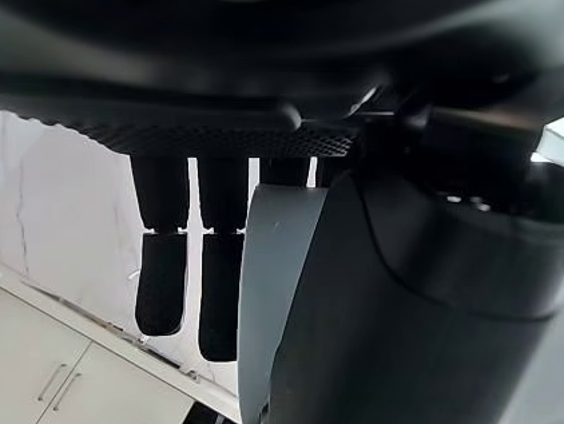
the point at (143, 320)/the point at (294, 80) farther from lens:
point at (143, 320)
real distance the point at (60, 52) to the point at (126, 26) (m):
0.012
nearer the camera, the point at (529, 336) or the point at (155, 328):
point at (529, 336)
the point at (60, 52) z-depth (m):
0.062
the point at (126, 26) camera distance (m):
0.059
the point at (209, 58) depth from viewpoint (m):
0.063
